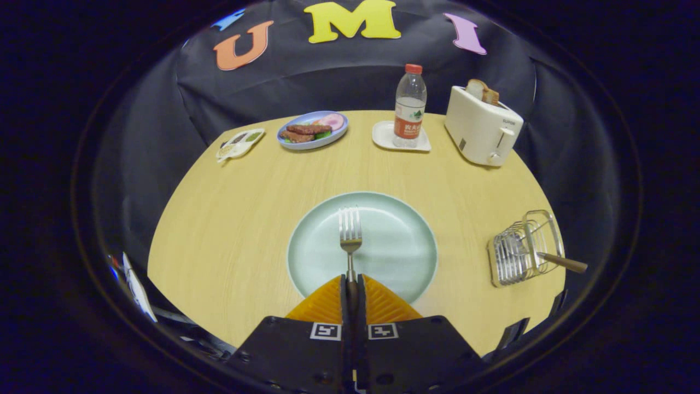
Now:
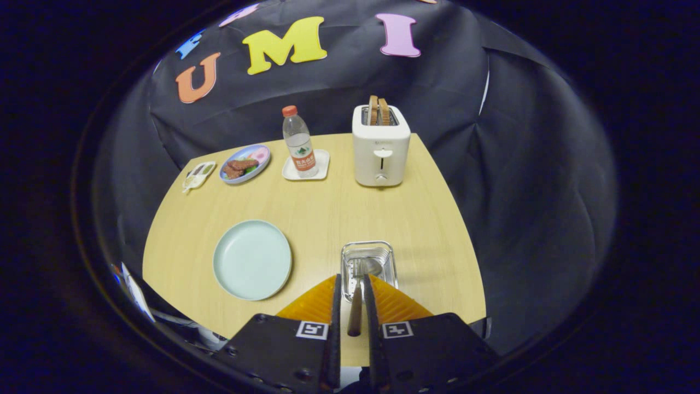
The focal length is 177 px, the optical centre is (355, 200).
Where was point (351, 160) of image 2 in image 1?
[449, 137]
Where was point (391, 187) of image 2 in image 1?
[495, 168]
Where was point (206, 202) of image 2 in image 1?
[256, 172]
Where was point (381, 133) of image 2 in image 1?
[503, 113]
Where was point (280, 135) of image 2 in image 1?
[342, 109]
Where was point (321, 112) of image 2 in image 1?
[393, 89]
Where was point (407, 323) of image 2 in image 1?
on the gripper
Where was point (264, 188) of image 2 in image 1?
[351, 156]
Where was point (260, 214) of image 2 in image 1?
[356, 186]
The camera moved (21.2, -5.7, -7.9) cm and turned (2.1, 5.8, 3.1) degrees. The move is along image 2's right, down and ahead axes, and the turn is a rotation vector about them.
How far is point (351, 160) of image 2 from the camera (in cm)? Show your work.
Match in image 1: (449, 137)
Lens distortion: too large to triangulate
Estimated depth ≈ 52.3 cm
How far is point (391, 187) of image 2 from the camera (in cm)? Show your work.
Match in image 1: (495, 168)
Lens distortion: too large to triangulate
Estimated depth ≈ 44.2 cm
